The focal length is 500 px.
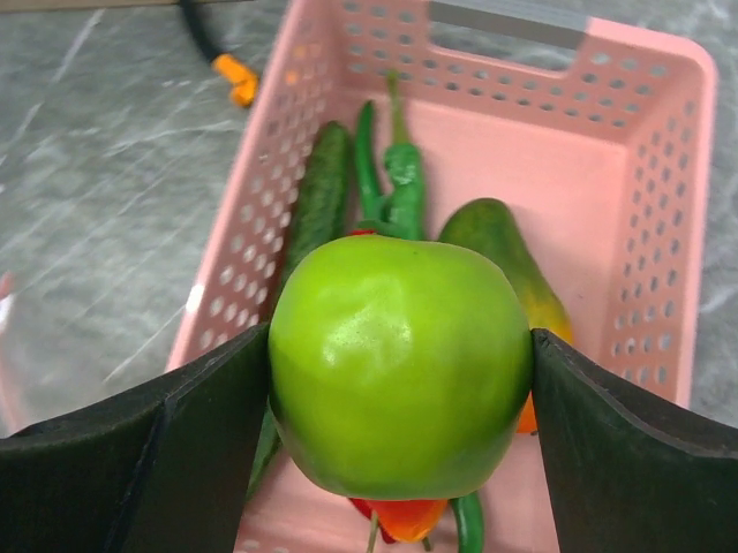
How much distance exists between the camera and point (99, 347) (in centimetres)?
30.2

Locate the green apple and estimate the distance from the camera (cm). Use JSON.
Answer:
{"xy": [400, 363], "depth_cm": 11.6}

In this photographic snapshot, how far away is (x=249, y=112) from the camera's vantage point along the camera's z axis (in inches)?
12.98

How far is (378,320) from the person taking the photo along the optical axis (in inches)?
4.69

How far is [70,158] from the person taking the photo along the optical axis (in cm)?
33.1

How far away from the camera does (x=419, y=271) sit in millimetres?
125

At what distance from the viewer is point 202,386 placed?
0.333 feet

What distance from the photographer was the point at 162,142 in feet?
1.079

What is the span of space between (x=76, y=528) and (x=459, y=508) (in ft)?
0.727

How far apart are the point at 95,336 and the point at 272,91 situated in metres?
0.178

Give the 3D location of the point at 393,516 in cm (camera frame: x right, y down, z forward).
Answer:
(1.1, 10.8, 22.4)

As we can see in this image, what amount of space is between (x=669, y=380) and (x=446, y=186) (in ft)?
0.542

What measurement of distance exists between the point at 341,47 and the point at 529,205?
145 mm

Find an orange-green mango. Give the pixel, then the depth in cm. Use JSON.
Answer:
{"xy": [498, 236], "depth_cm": 24.5}

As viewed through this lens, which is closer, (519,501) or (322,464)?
(322,464)

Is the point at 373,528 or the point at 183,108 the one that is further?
the point at 183,108

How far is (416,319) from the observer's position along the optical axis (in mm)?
119

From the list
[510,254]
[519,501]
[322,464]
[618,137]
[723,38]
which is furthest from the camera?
[723,38]

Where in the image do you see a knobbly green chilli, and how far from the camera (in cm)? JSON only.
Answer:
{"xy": [400, 184], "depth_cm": 28.6}

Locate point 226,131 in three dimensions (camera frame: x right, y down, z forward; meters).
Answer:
(-0.090, -0.092, 0.328)
